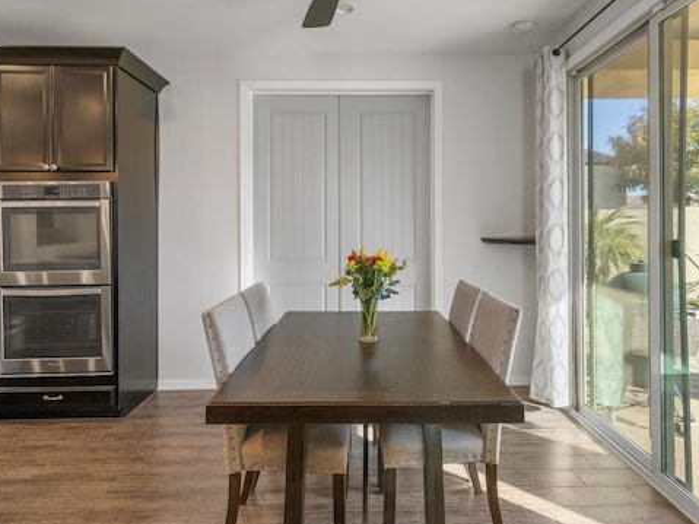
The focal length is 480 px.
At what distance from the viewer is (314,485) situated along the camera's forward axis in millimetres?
2342

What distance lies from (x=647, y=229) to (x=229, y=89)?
3.02m

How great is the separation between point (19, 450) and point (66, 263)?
3.67ft

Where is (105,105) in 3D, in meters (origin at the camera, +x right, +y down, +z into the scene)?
(-1.57, -1.01, 3.11)

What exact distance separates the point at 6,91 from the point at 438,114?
294cm

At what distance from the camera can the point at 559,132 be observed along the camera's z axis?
315 centimetres

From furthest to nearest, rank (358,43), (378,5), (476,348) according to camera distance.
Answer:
(358,43) > (378,5) > (476,348)

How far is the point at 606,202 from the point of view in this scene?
113 inches

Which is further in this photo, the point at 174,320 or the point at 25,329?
the point at 174,320

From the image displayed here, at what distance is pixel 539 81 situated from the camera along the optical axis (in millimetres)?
3306

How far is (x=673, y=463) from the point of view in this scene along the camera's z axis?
220cm

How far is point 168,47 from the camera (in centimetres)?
359

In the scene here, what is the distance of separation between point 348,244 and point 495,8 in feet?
6.39

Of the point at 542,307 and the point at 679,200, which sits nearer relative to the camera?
the point at 679,200

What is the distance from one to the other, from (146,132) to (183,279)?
1.13 meters

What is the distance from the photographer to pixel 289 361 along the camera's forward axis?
1741mm

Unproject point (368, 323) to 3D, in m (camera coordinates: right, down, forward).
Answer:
(0.08, 0.26, 2.00)

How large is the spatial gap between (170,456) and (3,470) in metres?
0.82

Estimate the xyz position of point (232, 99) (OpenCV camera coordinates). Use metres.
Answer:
(-0.91, -1.26, 3.71)

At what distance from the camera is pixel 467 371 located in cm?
160

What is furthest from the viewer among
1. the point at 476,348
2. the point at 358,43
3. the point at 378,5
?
the point at 358,43

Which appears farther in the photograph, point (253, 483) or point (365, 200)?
point (365, 200)

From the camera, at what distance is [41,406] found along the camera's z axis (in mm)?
3209
